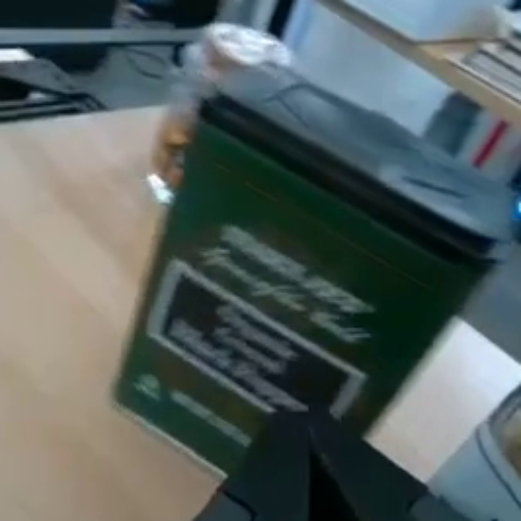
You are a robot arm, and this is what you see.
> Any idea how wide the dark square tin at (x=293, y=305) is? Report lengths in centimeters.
5.5
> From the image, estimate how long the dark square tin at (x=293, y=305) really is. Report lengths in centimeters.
8.5
